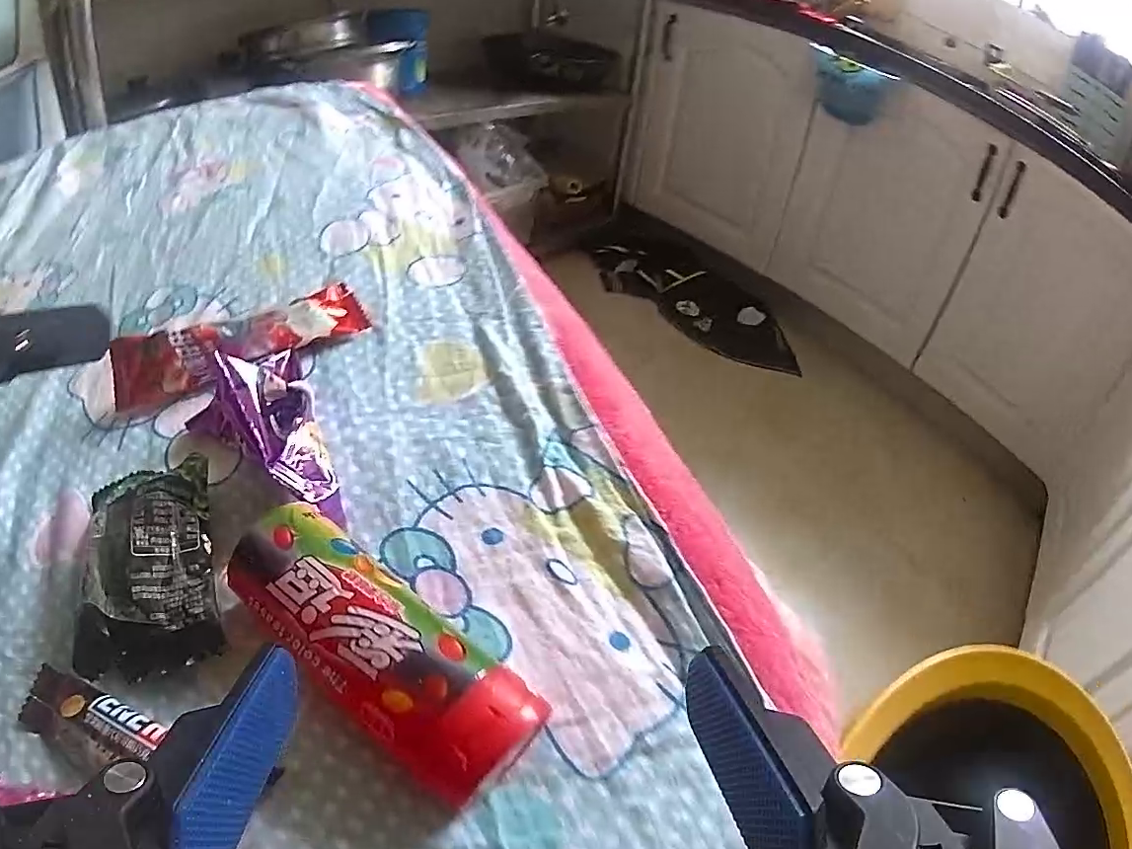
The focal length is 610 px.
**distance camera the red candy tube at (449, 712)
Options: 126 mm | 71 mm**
126 mm

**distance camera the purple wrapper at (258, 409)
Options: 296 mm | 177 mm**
177 mm

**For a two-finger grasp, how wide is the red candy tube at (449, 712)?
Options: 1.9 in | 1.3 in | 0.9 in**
1.3 in

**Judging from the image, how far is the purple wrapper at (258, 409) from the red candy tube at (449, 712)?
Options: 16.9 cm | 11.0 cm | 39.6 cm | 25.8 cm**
11.0 cm

